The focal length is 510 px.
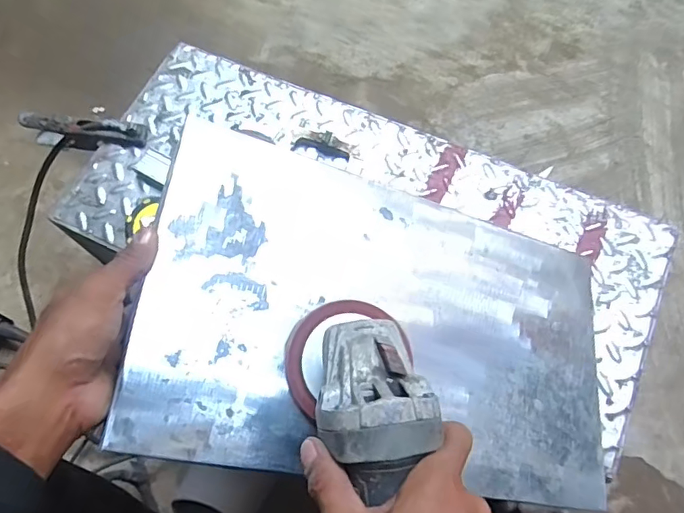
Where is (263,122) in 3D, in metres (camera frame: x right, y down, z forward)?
(-0.101, -0.171, 0.659)

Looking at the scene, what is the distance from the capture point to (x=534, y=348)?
50.3 cm

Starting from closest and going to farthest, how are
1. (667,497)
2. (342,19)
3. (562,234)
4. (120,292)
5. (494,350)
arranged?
(120,292)
(494,350)
(562,234)
(667,497)
(342,19)

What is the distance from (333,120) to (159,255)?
36.0 centimetres

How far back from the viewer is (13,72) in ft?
3.609

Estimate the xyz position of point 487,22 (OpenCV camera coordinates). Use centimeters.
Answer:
(31.1, -50.2, 112.1)

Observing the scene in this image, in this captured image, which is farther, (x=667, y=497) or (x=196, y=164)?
(x=667, y=497)

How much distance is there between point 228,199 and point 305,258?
0.076 metres

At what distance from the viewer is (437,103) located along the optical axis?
104.2 centimetres

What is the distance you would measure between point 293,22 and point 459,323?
83.6cm

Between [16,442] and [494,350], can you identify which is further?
[494,350]

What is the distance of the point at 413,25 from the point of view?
1.119 meters

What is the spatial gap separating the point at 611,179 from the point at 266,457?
34.09 inches

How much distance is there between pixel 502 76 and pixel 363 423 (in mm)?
942

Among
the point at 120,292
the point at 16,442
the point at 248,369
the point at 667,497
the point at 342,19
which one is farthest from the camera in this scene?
the point at 342,19

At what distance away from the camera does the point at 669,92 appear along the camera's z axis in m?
1.035

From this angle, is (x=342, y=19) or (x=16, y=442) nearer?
(x=16, y=442)

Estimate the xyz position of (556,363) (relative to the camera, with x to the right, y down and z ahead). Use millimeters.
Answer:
(211, 106, 510)

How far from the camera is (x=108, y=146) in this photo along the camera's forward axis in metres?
0.642

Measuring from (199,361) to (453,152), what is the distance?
0.419m

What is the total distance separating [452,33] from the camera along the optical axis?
3.638 ft

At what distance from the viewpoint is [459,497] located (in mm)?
275

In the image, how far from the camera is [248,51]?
1.090m
